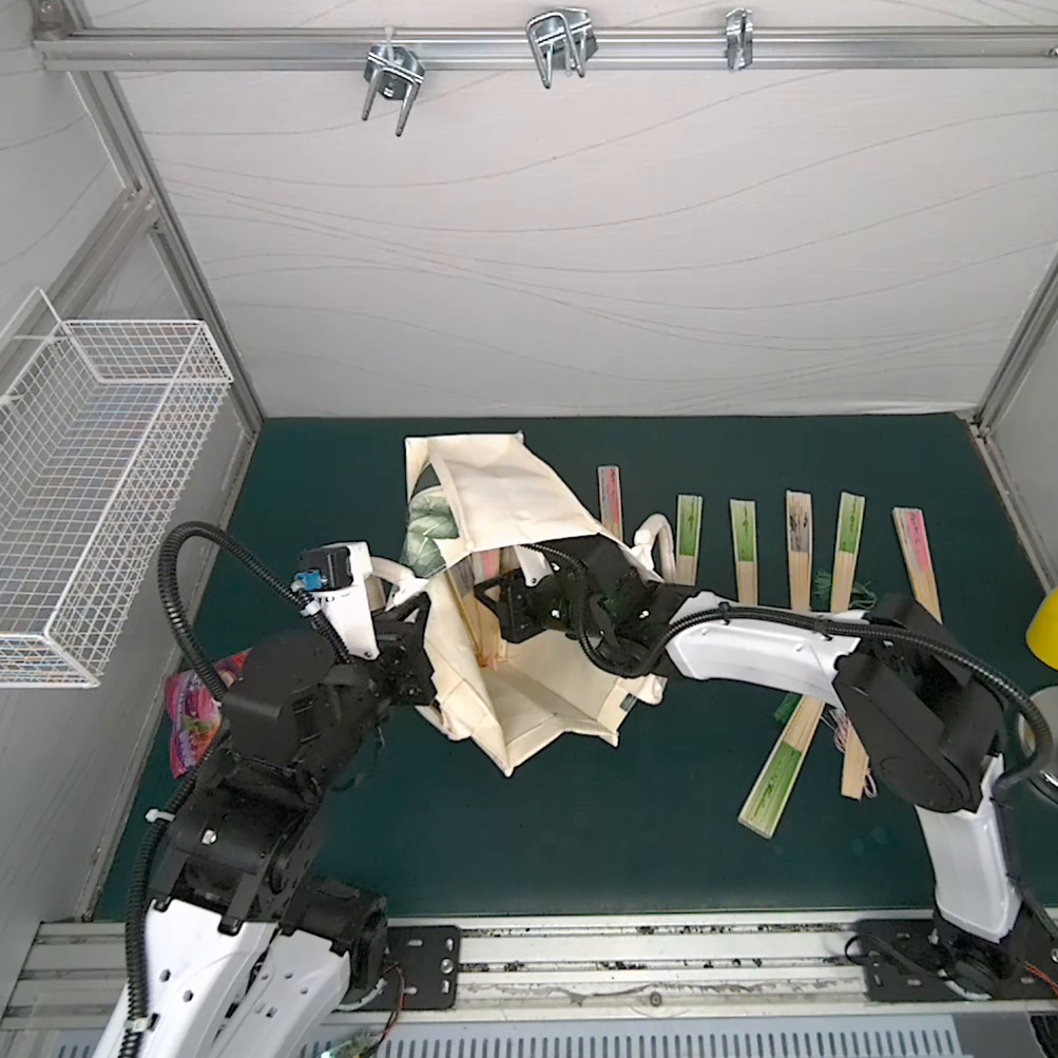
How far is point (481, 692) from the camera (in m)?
0.71
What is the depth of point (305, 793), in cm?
51.2
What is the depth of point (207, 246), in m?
1.03
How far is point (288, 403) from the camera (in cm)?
124.4
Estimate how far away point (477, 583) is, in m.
0.87
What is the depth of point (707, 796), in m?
0.86
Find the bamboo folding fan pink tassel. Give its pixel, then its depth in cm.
(796, 506), 112.5 cm
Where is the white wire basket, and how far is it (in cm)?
(30, 539), 70.0 cm
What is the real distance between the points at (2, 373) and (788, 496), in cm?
94.6
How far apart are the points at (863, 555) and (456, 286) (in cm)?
68.1
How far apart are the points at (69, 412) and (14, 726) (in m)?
0.31
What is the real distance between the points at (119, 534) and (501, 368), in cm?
66.9
